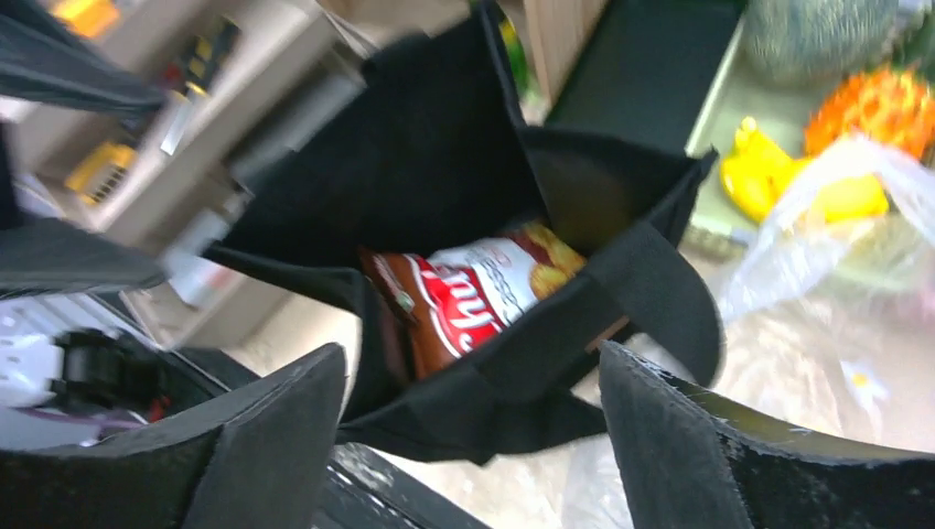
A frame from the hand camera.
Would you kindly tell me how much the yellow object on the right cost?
I can't tell its price from the photo.

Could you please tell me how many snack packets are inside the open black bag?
Just one.

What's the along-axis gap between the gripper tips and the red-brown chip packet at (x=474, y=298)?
16 cm

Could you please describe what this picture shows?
An open black fabric bag with a brown, red and white snack packet inside sits between dark gripper fingers, with a cluttered shelf to the left and colourful objects and clear plastic to the right.

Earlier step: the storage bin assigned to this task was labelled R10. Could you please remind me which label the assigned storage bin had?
The assigned storage bin was labelled R10.

